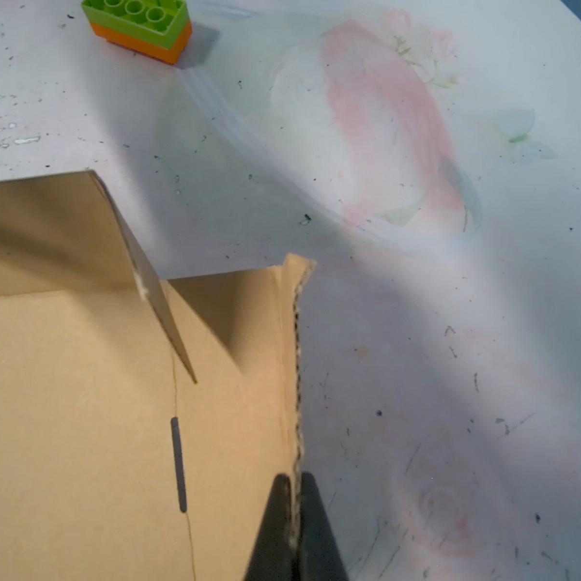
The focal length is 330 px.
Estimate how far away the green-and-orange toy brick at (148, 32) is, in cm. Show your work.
True size ≈ 7.1 cm
Endpoints: (94, 32), (192, 32)
Size in the image = 192 − 94 = 98 px
Distance from the camera = focal length × true size / size in the image = 330 × 7.1 / 98 = 23.9 cm
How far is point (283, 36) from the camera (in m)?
0.254
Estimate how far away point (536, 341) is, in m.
0.202
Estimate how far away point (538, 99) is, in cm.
24.9
